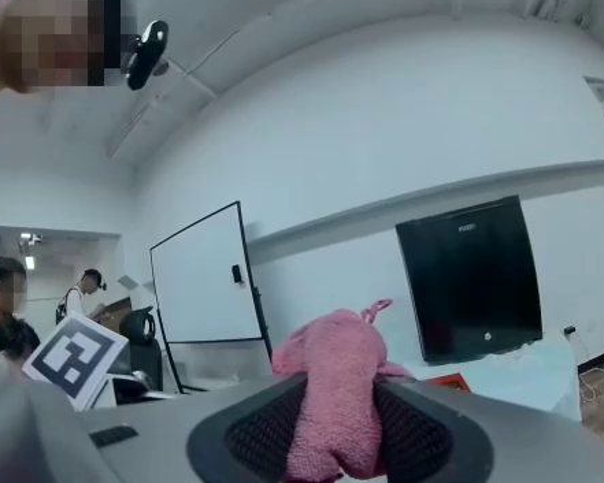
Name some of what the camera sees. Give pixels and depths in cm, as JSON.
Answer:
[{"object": "cloth", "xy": [330, 396], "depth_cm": 8.2}]

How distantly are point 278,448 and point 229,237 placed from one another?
1.32 m

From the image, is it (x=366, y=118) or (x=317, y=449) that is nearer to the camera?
(x=317, y=449)

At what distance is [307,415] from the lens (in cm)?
7.9

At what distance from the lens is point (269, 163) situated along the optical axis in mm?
1417

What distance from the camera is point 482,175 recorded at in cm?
83.4

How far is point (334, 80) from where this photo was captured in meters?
1.28

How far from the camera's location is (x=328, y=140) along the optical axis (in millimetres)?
1242

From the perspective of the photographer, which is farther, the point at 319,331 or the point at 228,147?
the point at 228,147

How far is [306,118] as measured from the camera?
1.33 metres

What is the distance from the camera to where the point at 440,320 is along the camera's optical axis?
48.6 cm

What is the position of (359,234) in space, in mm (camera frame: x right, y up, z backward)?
(349, 47, -1235)

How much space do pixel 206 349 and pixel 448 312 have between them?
198.9 centimetres

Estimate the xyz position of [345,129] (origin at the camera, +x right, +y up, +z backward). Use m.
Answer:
(0.247, 0.697, -1.199)

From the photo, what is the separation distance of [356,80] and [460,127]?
74.4cm

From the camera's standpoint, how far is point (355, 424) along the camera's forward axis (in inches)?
2.80

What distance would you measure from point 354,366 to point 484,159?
1.30m

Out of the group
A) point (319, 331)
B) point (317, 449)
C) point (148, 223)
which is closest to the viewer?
point (317, 449)
